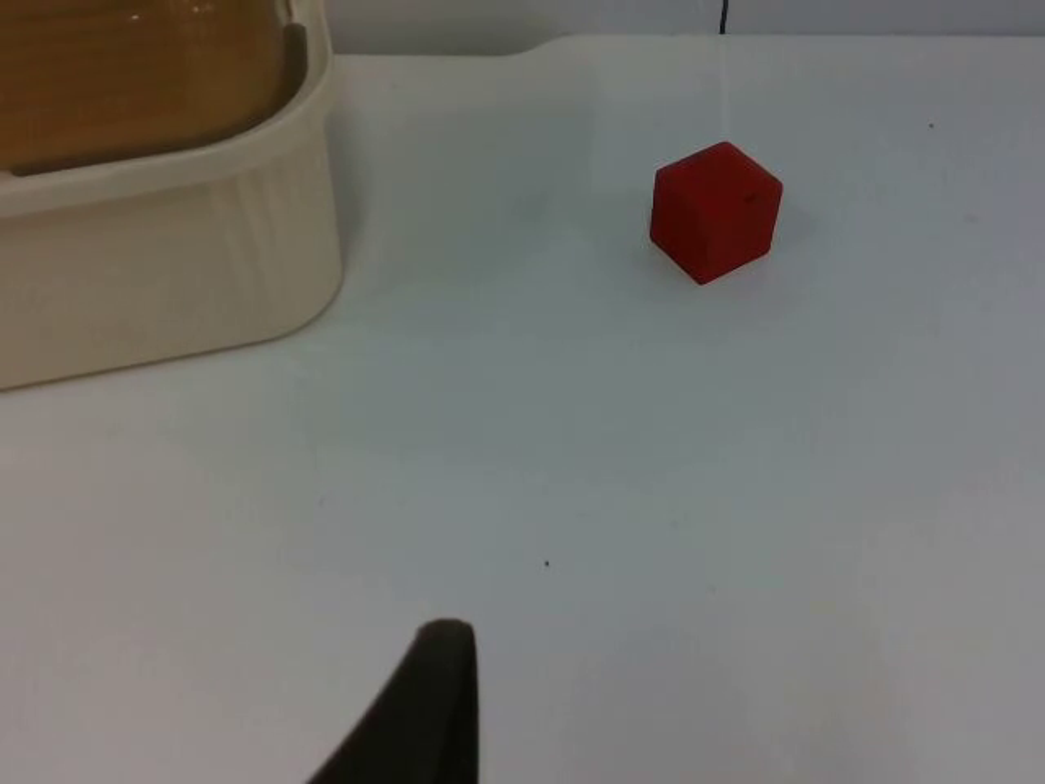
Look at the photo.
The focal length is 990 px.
(1) Not the length, the width: how wide is the red block (meters)?
Solution: Roughly 0.079 m.
(2) Range to the red block (meters)?
Solution: Roughly 0.539 m.
